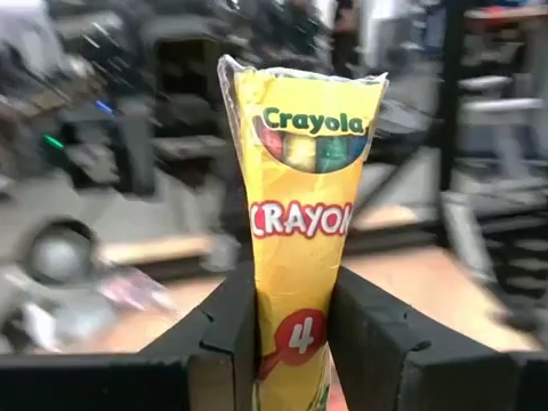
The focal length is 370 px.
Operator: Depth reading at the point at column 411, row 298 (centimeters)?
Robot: 59 centimetres
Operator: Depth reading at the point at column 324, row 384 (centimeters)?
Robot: 10 centimetres
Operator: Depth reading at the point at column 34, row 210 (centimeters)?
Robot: 352 centimetres
